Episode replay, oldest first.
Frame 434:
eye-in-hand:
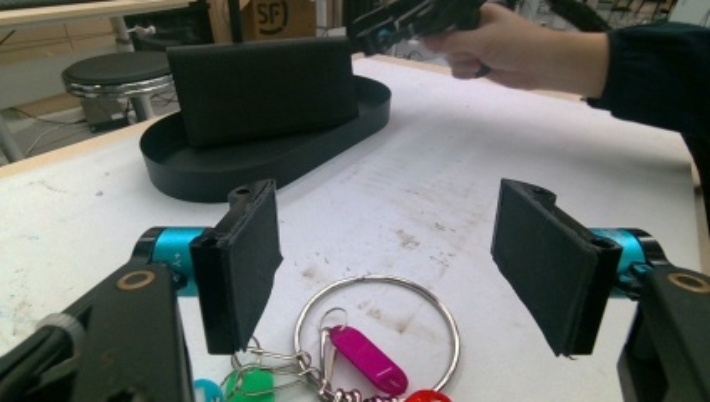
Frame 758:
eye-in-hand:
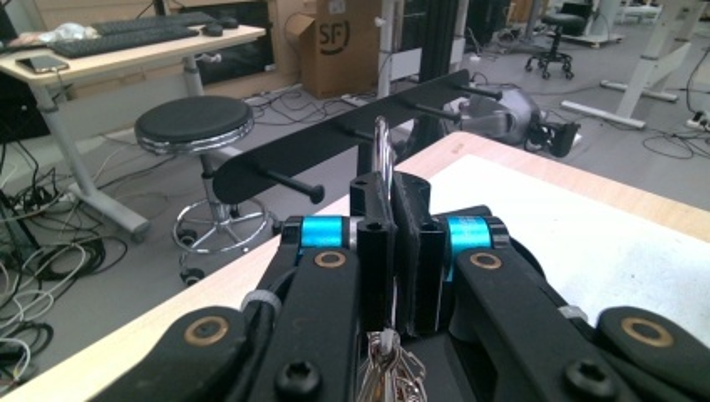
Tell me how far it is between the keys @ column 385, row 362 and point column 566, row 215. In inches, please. 17.6 inches
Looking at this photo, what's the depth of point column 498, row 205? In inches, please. 18.8 inches
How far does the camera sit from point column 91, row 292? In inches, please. 45.8 inches
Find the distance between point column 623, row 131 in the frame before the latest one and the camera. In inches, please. 17.2 inches
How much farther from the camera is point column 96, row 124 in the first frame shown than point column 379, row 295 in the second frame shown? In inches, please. 70.2 inches
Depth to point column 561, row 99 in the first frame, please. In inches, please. 20.7 inches
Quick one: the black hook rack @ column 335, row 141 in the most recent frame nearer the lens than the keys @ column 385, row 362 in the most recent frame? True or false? False
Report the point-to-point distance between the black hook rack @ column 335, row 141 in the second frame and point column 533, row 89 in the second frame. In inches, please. 120.6 inches
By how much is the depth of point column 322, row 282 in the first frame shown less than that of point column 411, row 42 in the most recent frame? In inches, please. 81.3 inches
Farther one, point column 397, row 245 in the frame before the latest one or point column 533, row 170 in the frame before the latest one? Point column 533, row 170 in the frame before the latest one
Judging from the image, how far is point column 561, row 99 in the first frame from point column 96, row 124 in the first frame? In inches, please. 84.1 inches
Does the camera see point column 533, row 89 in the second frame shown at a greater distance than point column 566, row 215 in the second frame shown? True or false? True
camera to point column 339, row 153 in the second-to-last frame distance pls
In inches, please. 14.4 inches
